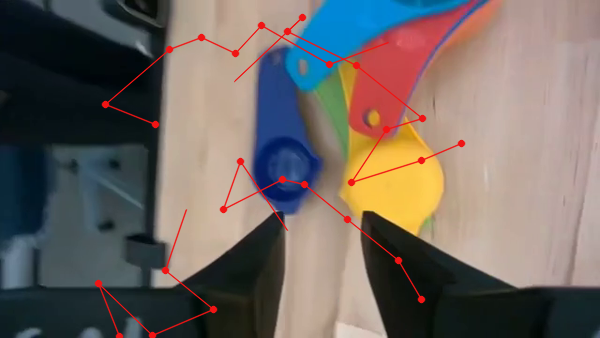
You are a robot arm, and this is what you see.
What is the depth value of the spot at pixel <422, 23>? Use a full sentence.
The depth of the spot at pixel <422, 23> is 146 mm.
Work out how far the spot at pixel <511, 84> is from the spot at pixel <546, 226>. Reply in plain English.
Straight-line distance, the spot at pixel <511, 84> to the spot at pixel <546, 226>: 89 mm.
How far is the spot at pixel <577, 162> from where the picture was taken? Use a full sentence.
The spot at pixel <577, 162> appears at a camera distance of 177 mm.
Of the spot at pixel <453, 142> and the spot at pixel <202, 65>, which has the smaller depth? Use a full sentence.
Looking at the spot at pixel <453, 142> and the spot at pixel <202, 65>, what sits nearer the lens is the spot at pixel <453, 142>.
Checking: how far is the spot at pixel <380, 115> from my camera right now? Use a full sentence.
The z-distance from the camera to the spot at pixel <380, 115> is 176 mm.
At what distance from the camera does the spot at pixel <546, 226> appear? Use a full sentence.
The spot at pixel <546, 226> has a depth from the camera of 183 mm.
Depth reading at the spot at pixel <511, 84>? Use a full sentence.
The camera's distance to the spot at pixel <511, 84> comes out to 188 mm.
